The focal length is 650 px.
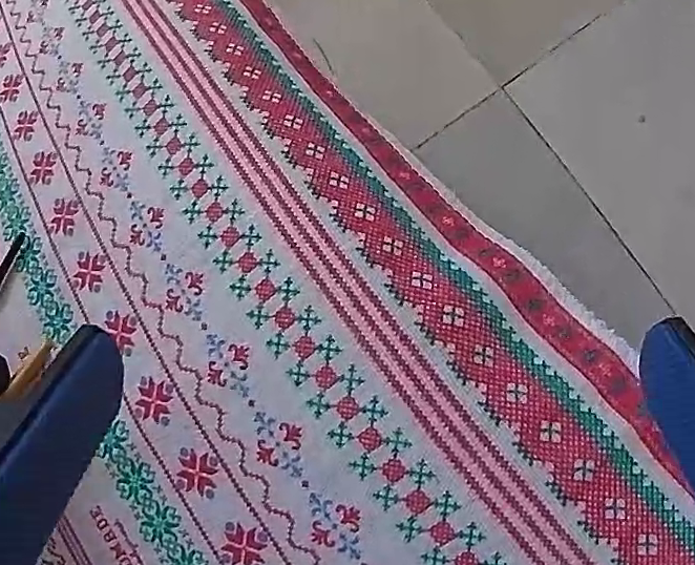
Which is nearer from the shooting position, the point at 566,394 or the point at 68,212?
the point at 566,394

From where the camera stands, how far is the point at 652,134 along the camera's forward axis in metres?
0.41

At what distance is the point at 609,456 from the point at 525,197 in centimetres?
30.4

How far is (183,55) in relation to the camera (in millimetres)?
236

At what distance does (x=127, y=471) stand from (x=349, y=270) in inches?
4.23

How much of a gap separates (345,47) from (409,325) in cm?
39.4

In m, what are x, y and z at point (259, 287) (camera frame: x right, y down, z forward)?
(-0.028, 0.002, 0.204)

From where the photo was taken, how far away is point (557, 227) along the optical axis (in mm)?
433

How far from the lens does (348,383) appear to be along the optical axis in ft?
0.62

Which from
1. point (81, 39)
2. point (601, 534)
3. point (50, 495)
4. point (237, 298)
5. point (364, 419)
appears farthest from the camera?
point (81, 39)

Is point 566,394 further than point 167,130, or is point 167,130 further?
point 167,130

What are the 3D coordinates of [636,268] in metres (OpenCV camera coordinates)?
(0.194, -0.004, 0.408)

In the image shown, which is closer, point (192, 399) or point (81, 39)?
point (192, 399)

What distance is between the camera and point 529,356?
18.3 centimetres

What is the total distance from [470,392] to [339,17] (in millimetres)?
437

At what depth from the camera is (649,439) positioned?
16.9cm

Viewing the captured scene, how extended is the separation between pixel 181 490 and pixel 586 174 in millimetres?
349

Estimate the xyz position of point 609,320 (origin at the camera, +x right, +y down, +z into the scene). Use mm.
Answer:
(174, 31, 411)

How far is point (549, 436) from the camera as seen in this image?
170mm

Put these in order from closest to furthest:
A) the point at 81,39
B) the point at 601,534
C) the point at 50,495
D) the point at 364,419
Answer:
the point at 50,495, the point at 601,534, the point at 364,419, the point at 81,39

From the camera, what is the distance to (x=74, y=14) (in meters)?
0.27

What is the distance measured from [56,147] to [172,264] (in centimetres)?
8.8

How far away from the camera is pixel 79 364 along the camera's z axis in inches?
3.80
